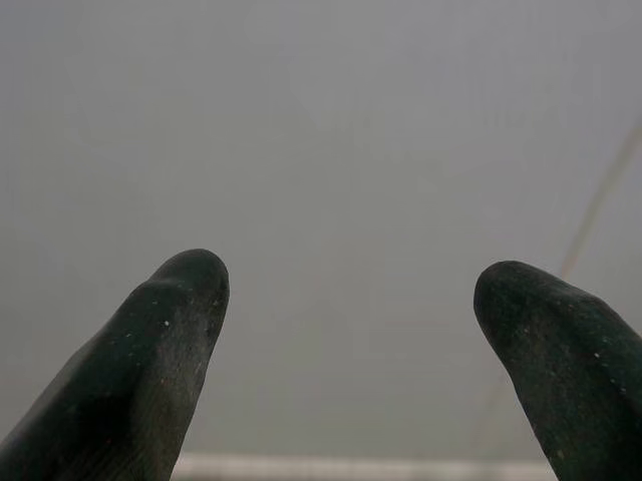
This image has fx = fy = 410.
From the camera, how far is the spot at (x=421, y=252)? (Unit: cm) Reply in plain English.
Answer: Looking through the camera, the spot at (x=421, y=252) is about 32.6 centimeters away.
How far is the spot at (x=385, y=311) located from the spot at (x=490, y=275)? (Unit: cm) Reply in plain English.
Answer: Measured point to point, the spot at (x=385, y=311) and the spot at (x=490, y=275) are 28.3 centimeters apart.
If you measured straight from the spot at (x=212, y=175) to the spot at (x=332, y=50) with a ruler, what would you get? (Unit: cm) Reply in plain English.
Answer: Measured in 3D, the distance from the spot at (x=212, y=175) to the spot at (x=332, y=50) is 11.9 centimeters.
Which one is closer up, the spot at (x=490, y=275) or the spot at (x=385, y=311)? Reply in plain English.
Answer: Out of the spot at (x=490, y=275) and the spot at (x=385, y=311), closest to the camera is the spot at (x=490, y=275).
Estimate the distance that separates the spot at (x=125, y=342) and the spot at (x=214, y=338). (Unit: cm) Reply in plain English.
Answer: Between the spot at (x=125, y=342) and the spot at (x=214, y=338), the distance is 3.4 centimeters.
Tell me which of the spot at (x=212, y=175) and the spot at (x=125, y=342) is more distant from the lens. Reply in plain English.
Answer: Comparing the spot at (x=125, y=342) and the spot at (x=212, y=175), the more distant object is the spot at (x=212, y=175).
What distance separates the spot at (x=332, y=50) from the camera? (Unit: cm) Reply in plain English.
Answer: The distance between the camera and the spot at (x=332, y=50) comes out to 22.9 centimeters.
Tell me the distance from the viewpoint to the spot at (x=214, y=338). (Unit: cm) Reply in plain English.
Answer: The spot at (x=214, y=338) appears at a camera distance of 9.5 centimeters.
